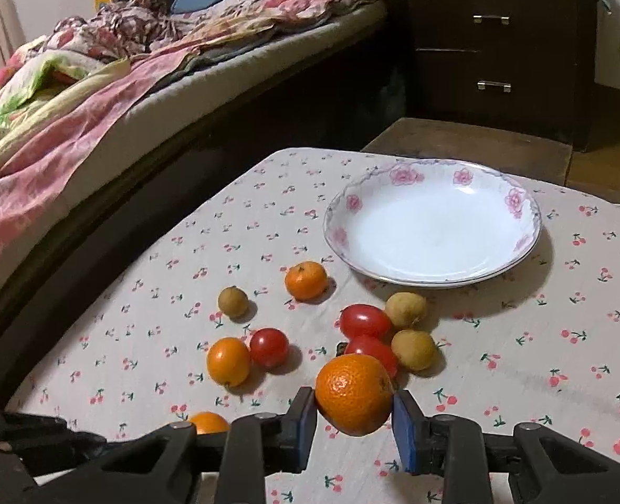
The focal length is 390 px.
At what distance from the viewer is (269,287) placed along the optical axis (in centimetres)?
34.1

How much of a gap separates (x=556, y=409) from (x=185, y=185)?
0.49 meters

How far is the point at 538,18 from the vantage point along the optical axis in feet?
2.42

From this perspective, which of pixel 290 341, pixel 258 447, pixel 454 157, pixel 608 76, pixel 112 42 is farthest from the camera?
pixel 608 76

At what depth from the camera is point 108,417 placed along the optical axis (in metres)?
0.27

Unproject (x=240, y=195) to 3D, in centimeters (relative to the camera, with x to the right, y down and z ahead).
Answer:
(-8.7, -7.2, 48.3)

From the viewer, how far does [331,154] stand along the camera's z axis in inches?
20.37

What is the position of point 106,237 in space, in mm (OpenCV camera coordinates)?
(-244, -25, 425)

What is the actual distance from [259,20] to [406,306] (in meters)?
0.61

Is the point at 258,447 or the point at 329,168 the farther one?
the point at 329,168

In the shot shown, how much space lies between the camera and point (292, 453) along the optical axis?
9.0 cm

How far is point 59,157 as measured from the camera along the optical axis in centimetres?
36.5

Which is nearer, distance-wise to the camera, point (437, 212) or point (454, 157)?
point (437, 212)

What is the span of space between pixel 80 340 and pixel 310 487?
28.7 centimetres

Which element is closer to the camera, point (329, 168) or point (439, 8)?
point (329, 168)

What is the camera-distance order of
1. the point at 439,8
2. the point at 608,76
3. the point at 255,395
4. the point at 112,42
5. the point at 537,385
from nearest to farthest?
1. the point at 537,385
2. the point at 255,395
3. the point at 112,42
4. the point at 439,8
5. the point at 608,76

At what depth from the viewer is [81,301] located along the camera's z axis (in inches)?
15.67

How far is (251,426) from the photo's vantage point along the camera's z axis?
0.09m

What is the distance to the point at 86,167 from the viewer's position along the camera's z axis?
0.39 metres

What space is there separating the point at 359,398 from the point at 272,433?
4.1 centimetres

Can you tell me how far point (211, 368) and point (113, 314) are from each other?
0.17 metres

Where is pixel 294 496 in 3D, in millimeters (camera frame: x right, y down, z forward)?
(-12, 142, 198)

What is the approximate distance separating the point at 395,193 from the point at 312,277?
13.7 cm
